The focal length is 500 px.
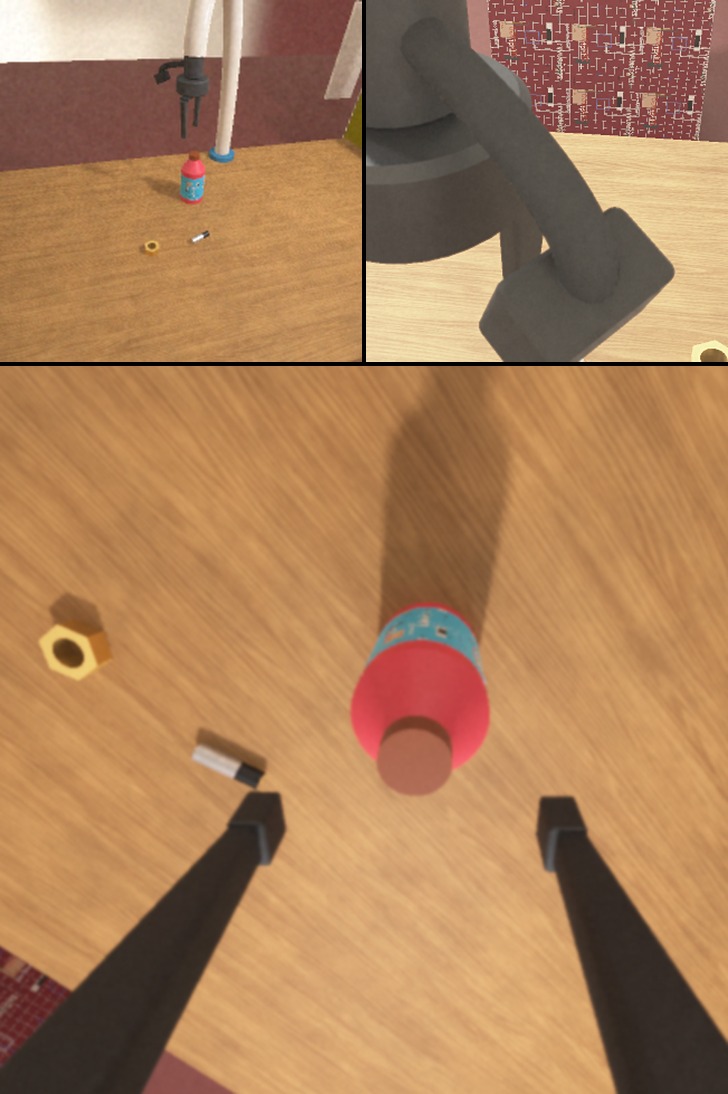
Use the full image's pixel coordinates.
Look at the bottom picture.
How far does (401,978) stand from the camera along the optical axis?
463 mm

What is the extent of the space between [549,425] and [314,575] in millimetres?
157

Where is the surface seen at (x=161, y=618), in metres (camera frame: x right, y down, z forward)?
(-0.128, -0.073, 0.343)

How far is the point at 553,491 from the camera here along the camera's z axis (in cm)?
27.0

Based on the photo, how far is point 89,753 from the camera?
1.309 feet

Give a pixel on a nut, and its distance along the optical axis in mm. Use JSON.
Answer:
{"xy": [68, 657], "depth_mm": 357}

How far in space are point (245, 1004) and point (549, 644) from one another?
0.45m

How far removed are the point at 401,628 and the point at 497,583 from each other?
81 millimetres

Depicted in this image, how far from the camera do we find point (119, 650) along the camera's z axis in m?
0.36

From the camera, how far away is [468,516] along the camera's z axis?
284mm

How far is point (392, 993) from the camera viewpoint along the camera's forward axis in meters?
0.47

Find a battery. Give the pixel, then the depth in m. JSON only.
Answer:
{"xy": [229, 765], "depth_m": 0.370}

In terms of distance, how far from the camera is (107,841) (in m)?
0.44

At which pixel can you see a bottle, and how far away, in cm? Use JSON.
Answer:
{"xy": [421, 700], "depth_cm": 20.4}

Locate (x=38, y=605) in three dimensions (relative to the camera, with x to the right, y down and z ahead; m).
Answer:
(-0.207, -0.081, 0.352)

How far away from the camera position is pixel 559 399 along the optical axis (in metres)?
0.25

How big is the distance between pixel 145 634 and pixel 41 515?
8.6cm
